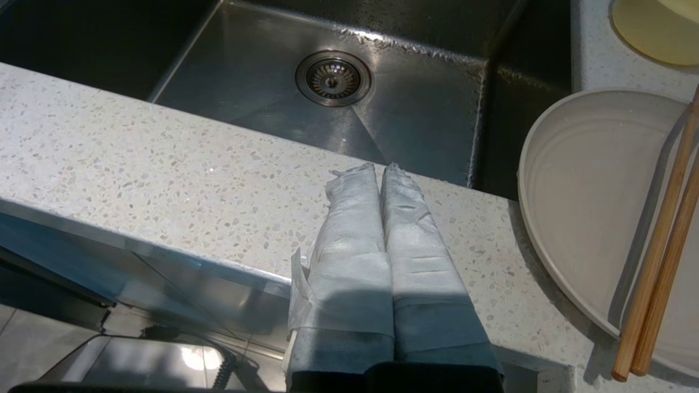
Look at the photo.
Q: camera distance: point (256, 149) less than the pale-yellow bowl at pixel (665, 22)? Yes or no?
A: yes
